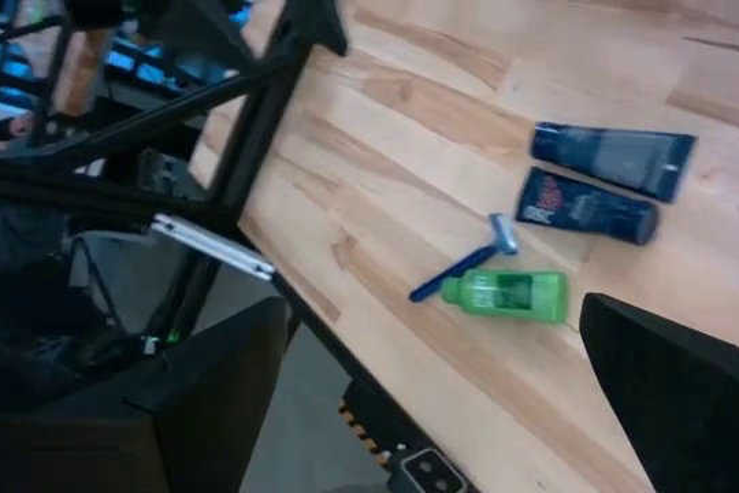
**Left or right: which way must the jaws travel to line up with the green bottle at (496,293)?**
Right, that's it.

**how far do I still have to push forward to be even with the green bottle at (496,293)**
The green bottle at (496,293): 0.206m.

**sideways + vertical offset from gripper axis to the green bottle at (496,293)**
Move 0.059m right and 0.097m down.

